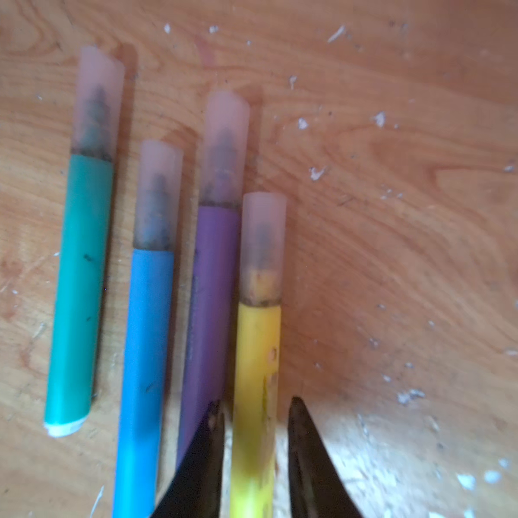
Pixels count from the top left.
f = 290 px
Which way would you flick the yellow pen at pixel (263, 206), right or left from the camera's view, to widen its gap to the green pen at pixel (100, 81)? Right.
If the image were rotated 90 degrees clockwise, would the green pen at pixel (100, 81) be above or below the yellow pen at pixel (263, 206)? Above.
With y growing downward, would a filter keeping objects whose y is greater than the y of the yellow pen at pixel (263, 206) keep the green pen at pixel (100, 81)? No.
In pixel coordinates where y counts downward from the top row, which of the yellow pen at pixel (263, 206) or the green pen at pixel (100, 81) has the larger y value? The yellow pen.
